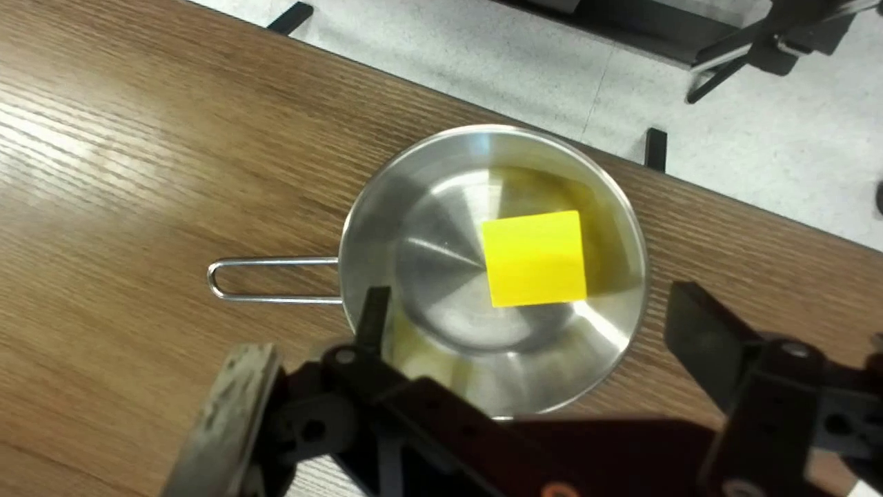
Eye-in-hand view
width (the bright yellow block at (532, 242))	4 centimetres
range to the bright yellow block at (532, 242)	22 centimetres
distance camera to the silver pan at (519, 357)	25 centimetres
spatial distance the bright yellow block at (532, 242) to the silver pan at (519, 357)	7 centimetres
